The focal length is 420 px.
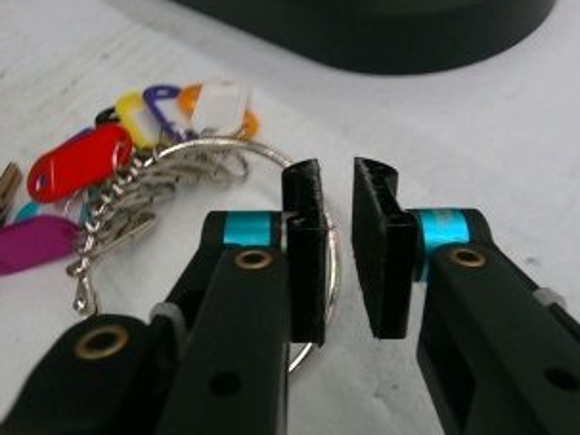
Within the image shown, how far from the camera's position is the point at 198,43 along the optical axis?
227 millimetres

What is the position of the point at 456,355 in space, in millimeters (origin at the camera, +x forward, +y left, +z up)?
(68, -27, -23)

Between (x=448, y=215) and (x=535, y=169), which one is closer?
(x=448, y=215)

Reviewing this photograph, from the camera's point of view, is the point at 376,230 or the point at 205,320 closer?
the point at 205,320

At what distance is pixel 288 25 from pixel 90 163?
0.350ft

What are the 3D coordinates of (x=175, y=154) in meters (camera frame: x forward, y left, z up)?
(0.162, 0.044, 0.024)

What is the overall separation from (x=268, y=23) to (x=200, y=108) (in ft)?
0.176

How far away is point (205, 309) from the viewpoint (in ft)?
0.209

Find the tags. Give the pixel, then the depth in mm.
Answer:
(77, 161), 155 mm

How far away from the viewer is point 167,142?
168 millimetres

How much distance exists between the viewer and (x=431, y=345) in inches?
2.98

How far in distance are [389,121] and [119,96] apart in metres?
0.136

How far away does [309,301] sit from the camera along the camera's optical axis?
0.088 meters

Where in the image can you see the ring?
[213,146]

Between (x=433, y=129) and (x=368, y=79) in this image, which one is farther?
(x=368, y=79)

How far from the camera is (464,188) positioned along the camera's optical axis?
146 millimetres

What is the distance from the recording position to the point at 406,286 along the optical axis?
0.282 ft

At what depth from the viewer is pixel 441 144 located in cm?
15.9

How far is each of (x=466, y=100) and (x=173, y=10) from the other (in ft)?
0.593
